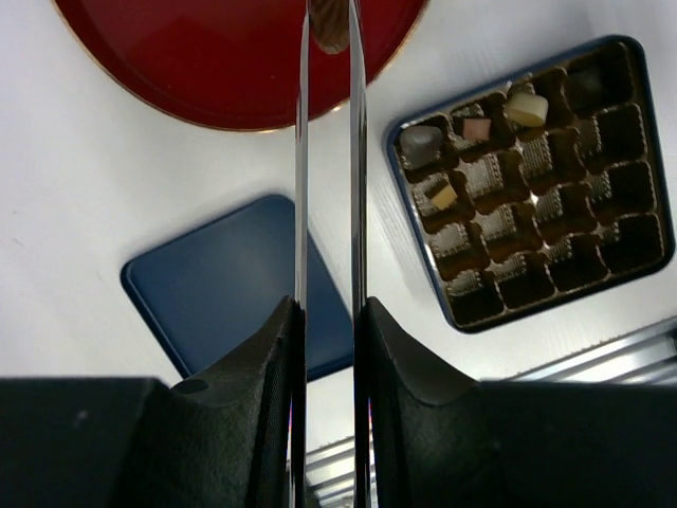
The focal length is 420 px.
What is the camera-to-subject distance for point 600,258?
0.335 metres

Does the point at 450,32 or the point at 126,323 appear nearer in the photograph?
the point at 450,32

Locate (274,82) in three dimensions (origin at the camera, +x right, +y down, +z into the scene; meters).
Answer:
(-0.053, -0.142, 0.338)

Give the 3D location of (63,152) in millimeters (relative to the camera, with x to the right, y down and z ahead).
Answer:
(-244, -92, 364)

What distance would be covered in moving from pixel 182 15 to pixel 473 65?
23.5 centimetres

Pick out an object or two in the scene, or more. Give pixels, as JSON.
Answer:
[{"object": "brown chocolate", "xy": [329, 30]}]

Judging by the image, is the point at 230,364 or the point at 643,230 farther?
the point at 643,230

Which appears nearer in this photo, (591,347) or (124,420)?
(124,420)

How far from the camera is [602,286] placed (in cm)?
33.2

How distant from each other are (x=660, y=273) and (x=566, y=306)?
0.293 ft

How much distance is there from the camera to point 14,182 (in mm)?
373

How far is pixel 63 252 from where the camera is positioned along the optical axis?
0.393m

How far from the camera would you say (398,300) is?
39.9 centimetres

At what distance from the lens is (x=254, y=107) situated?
13.56 inches

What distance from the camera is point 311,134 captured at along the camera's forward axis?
353 mm

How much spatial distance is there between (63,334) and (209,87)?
0.959 ft

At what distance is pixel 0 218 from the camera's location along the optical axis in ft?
1.260

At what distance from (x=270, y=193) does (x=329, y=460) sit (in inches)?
11.94
